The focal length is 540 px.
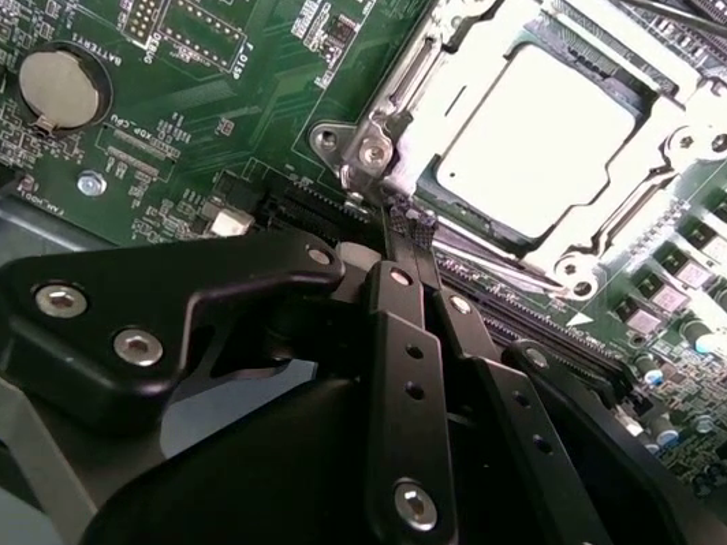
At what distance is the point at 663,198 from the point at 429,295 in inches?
3.24

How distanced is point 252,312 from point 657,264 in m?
0.13

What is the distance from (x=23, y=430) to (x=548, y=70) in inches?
5.15

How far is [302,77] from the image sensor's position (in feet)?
0.46

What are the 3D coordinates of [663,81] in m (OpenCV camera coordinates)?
(0.079, -0.050, 0.141)

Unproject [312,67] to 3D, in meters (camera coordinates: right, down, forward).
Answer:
(-0.013, -0.053, 0.139)

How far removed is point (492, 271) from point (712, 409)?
0.11 metres

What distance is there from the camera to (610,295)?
176mm

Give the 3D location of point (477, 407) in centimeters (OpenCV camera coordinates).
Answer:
(2.0, 2.4, 9.7)

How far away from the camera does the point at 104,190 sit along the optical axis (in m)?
0.16

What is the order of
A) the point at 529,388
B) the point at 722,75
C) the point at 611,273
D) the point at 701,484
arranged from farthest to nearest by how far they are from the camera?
the point at 701,484
the point at 611,273
the point at 722,75
the point at 529,388

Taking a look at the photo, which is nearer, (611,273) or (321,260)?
(321,260)

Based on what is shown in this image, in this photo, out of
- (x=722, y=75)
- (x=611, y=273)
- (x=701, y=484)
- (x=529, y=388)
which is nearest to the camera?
(x=529, y=388)

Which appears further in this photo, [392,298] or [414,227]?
[414,227]

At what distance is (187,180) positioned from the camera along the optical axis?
0.15 meters

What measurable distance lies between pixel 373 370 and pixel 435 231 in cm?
7.9

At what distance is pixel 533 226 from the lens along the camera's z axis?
155 mm

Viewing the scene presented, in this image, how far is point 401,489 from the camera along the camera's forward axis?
0.218ft

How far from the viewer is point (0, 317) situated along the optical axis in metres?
0.07

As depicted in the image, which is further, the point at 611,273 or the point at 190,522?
the point at 611,273

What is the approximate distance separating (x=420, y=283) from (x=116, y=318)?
0.07 m

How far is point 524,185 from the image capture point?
148 millimetres

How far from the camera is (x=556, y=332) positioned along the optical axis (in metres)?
0.18
